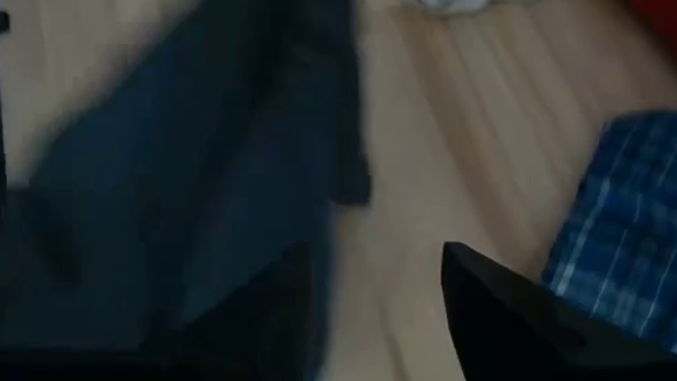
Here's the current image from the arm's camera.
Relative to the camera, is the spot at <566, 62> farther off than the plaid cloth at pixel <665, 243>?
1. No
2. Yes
2. Yes
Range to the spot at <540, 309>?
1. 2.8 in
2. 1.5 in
1. 2.8 in
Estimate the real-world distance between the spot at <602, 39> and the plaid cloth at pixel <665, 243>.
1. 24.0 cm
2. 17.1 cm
1. 24.0 cm
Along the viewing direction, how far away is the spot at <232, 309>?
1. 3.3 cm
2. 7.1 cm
2. 7.1 cm
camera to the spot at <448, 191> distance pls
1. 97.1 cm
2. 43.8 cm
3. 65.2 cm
2. 43.8 cm
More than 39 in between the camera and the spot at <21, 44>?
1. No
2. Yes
1. No
